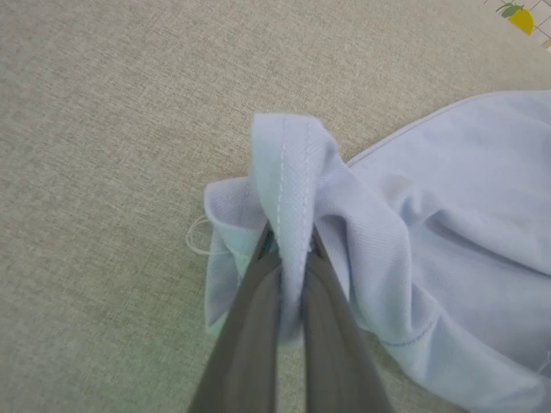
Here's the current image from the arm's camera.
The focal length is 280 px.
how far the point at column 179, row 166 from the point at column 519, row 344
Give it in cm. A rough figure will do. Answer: ~21 centimetres
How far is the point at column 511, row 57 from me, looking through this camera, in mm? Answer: ~240 millimetres
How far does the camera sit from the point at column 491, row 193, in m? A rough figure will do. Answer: ~0.17 metres
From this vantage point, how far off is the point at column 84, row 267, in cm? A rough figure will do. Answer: ~11 centimetres
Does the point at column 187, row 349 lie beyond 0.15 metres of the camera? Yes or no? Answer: no
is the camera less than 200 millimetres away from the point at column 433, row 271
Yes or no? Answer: yes
